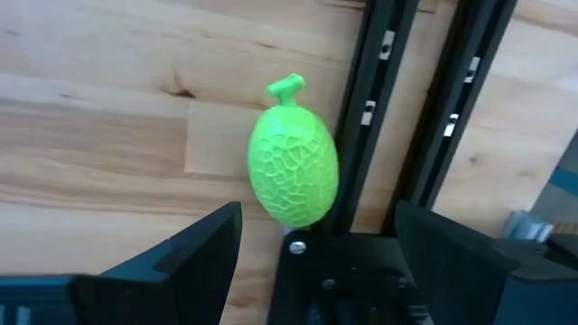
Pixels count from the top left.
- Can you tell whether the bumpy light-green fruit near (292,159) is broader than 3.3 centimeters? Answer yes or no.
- Yes.
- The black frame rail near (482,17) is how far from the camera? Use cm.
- ~15.7 centimeters.
